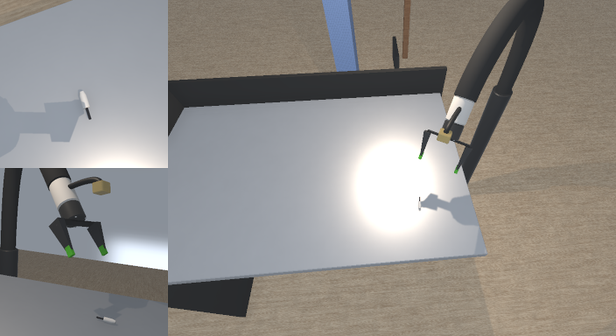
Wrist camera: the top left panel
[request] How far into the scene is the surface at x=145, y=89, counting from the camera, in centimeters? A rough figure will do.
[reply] approx. 29 cm
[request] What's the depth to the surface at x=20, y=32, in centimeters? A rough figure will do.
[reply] approx. 31 cm
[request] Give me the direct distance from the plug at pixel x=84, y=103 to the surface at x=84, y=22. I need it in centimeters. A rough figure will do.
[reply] approx. 14 cm
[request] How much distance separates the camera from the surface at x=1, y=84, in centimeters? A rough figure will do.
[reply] approx. 28 cm
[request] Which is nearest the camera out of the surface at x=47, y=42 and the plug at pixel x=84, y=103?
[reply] the plug at pixel x=84, y=103
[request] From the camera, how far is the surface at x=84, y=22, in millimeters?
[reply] approx. 325 mm
